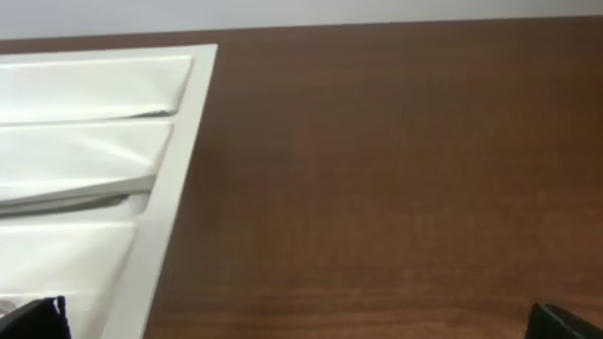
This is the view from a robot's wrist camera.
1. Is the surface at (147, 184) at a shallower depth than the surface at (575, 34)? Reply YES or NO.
YES
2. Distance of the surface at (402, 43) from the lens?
0.551 m
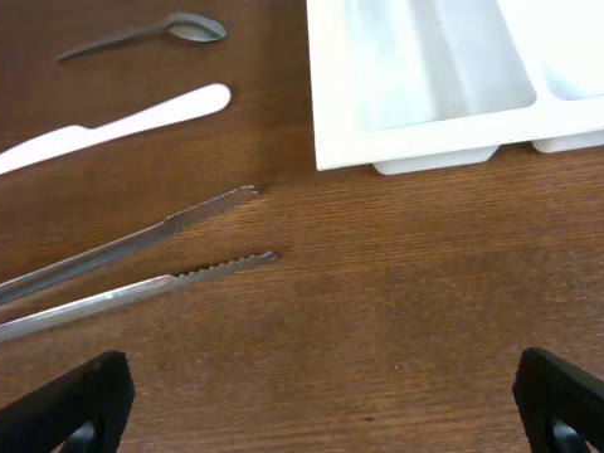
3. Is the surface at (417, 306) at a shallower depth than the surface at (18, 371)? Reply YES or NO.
YES
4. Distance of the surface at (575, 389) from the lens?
0.071 m
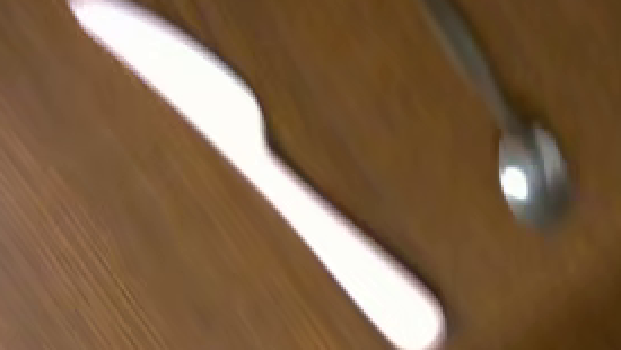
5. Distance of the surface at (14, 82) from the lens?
0.289 m
